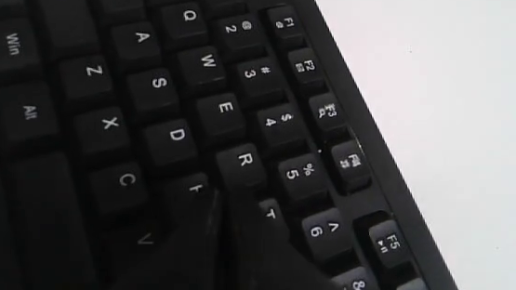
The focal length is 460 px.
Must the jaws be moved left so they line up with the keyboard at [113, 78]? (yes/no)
Yes.
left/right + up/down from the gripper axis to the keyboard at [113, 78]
3.6 centimetres left and 3.2 centimetres up.
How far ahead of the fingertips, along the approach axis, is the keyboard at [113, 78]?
About 4.7 centimetres.
